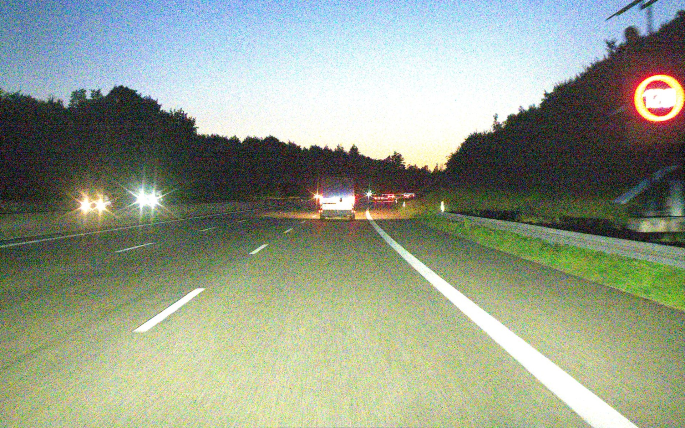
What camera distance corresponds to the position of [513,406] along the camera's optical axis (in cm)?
891

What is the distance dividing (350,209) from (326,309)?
52143 millimetres

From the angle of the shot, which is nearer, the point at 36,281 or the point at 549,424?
the point at 549,424

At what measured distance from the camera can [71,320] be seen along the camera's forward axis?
1448 cm

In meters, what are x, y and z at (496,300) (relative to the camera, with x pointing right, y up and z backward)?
(2.29, -1.32, -17.93)

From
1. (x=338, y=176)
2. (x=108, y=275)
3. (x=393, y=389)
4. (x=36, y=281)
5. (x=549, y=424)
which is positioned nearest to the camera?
(x=549, y=424)

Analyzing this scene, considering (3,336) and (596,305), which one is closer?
(3,336)

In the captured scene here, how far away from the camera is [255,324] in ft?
47.1

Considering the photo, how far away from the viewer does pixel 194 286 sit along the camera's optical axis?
64.1ft

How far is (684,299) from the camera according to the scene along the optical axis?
1705cm

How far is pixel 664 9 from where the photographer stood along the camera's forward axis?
87.9ft

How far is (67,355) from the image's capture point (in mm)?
11398

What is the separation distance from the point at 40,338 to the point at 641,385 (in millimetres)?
6220

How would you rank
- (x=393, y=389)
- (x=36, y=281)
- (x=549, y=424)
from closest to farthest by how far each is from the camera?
1. (x=549, y=424)
2. (x=393, y=389)
3. (x=36, y=281)

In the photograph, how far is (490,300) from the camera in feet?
58.4

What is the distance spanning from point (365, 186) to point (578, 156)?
11.9 metres

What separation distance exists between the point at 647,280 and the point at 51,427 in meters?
13.7

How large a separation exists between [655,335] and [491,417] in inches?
224

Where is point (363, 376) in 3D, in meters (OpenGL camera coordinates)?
(0.19, -1.40, -10.32)

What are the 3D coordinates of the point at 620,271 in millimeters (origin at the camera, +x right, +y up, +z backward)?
(4977, -1093, -21678)

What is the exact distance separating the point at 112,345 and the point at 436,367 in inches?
134

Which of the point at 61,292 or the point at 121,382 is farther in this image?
the point at 61,292

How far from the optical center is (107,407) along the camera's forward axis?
8.67m
